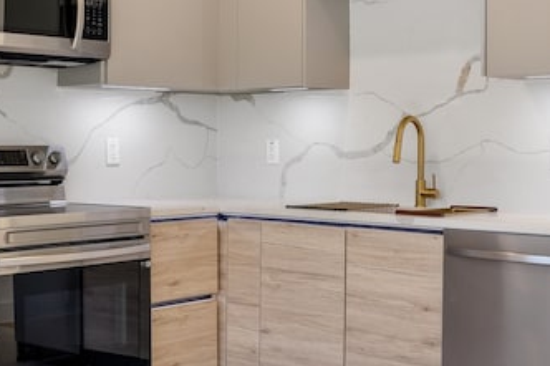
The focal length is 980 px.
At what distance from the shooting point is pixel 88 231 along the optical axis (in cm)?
349

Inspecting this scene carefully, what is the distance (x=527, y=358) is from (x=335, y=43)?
163 cm

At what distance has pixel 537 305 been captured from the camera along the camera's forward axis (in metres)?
3.17

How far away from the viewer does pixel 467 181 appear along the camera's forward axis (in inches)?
155

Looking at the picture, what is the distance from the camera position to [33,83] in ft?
13.1

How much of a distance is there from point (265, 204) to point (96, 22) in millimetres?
1055

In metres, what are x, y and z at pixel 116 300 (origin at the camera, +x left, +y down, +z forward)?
(0.59, 0.44, 3.62)

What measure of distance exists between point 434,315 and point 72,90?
179cm

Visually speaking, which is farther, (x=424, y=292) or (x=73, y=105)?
(x=73, y=105)

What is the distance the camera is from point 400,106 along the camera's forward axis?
4145mm

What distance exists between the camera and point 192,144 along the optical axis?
186 inches

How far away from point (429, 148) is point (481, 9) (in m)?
0.59

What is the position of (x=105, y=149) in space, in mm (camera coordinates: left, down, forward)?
(747, -145, 4282)

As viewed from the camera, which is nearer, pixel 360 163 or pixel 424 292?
pixel 424 292

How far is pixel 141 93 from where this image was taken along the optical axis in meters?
4.44

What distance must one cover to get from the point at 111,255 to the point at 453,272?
1210 mm

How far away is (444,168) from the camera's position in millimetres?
4010

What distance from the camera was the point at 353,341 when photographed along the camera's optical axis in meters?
3.64

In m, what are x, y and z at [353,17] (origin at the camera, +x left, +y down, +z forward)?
(-0.34, -0.72, 4.29)

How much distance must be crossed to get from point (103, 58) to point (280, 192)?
3.81 ft

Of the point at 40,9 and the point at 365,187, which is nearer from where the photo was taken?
the point at 40,9
